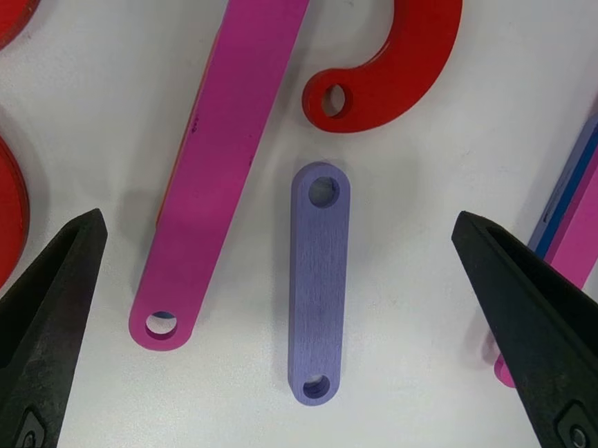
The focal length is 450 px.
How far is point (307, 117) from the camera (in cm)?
13.5
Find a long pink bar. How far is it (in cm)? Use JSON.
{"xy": [256, 39], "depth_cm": 11.6}
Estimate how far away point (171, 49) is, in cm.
12.4
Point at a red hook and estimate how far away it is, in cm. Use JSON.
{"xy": [384, 85], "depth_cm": 13.2}
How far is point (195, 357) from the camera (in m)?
0.154
